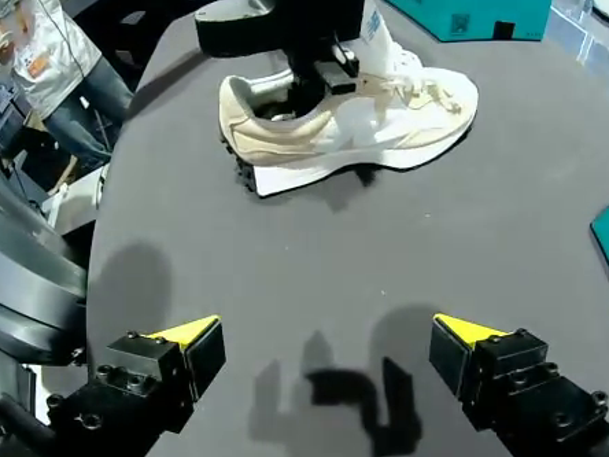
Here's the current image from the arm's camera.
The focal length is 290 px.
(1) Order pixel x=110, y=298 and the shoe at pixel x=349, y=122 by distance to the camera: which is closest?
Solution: The shoe at pixel x=349, y=122, by the look of it.
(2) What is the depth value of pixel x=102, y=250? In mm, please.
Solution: About 326 millimetres from the camera.
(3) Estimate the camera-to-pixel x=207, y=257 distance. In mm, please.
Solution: 290 millimetres or so.
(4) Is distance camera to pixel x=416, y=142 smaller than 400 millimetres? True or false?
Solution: True.
